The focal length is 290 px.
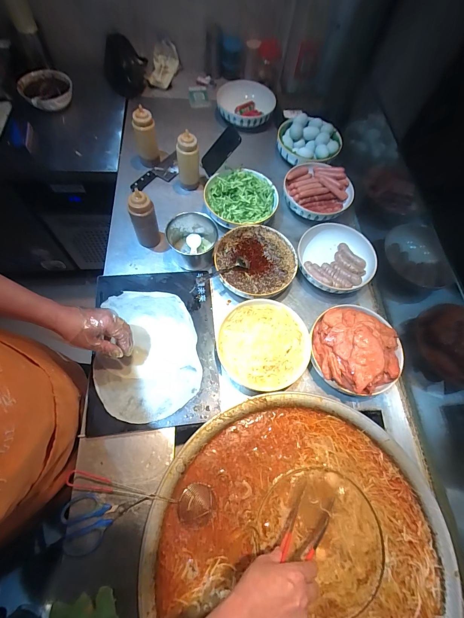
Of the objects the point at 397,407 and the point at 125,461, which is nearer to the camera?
the point at 125,461

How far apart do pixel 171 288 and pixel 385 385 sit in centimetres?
58.7

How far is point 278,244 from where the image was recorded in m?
0.835

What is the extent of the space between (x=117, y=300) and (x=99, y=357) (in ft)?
0.505

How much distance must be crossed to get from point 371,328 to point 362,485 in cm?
33.6

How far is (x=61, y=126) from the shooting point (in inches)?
39.52

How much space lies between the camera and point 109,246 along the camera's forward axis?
84.7cm

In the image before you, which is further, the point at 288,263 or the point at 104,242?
the point at 104,242

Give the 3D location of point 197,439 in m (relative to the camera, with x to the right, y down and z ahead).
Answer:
(-0.073, 0.273, 0.597)

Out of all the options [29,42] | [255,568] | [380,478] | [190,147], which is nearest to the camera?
[255,568]

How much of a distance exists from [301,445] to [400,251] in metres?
0.649

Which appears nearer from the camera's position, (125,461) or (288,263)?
(125,461)

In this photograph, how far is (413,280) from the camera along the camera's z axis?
86.3 centimetres

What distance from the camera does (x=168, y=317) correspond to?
2.445ft

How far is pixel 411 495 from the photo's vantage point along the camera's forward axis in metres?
0.597

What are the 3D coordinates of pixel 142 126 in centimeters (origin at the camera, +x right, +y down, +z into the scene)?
(-26.7, -54.5, 85.1)

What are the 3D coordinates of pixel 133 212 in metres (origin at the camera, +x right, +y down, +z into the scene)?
(-0.247, -0.244, 0.719)

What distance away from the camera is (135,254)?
2.737 ft

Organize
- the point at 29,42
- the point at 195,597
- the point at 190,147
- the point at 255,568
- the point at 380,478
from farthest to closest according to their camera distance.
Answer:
the point at 29,42 > the point at 190,147 > the point at 380,478 > the point at 195,597 > the point at 255,568

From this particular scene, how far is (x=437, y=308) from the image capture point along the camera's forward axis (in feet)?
2.486

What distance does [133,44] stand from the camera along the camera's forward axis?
1.074 meters

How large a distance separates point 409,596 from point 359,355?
0.447 metres

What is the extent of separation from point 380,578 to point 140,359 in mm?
651
